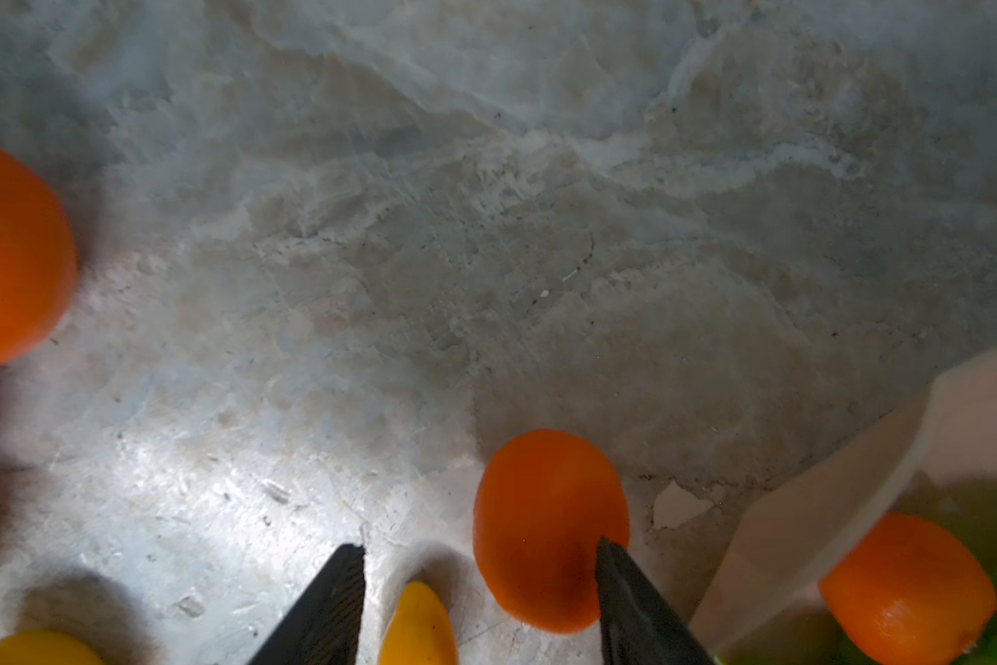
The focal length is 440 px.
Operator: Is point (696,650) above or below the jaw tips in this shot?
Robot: Below.
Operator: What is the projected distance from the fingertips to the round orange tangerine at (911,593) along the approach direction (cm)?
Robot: 1.7
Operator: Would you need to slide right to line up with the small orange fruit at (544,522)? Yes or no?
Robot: Yes.
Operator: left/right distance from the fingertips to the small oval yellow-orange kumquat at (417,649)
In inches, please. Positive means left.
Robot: 0.5
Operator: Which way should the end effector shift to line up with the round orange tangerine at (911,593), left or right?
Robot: right
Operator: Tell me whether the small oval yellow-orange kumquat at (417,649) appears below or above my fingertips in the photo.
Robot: Below.
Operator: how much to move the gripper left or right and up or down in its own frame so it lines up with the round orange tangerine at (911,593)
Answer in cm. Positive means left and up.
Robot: -12.7, -3.7
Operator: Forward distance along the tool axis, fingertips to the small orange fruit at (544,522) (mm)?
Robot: 6
